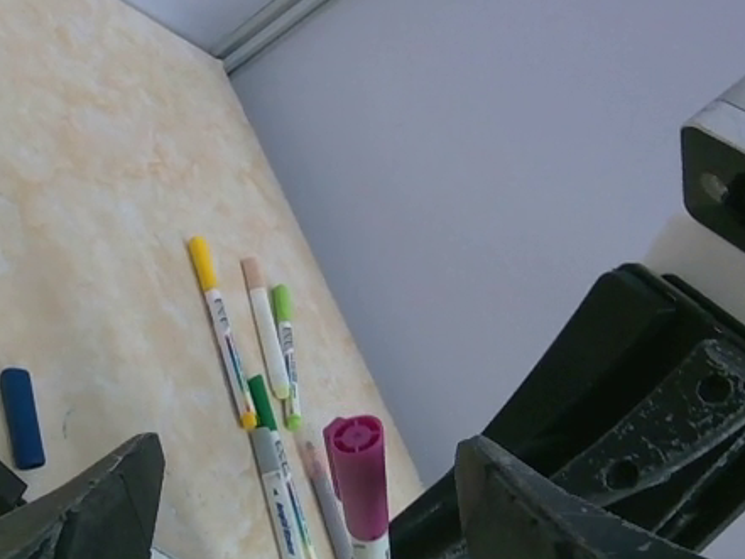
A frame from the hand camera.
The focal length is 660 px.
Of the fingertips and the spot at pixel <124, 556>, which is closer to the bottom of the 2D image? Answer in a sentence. The spot at pixel <124, 556> is nearer the bottom of the 2D image than the fingertips.
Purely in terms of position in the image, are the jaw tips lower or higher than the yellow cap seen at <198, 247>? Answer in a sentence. The jaw tips are lower in the image.
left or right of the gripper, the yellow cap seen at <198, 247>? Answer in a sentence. The lateral correction needed for the yellow cap seen at <198, 247> is to the left.
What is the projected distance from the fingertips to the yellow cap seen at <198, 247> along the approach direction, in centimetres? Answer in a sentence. Along the gripper's pointing direction, the yellow cap seen at <198, 247> lies ahead of the fingertips by 28.0 centimetres.
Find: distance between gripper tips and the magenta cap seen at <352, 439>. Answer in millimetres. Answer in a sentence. From the end effector fingertips to the magenta cap seen at <352, 439> it is 13 millimetres.
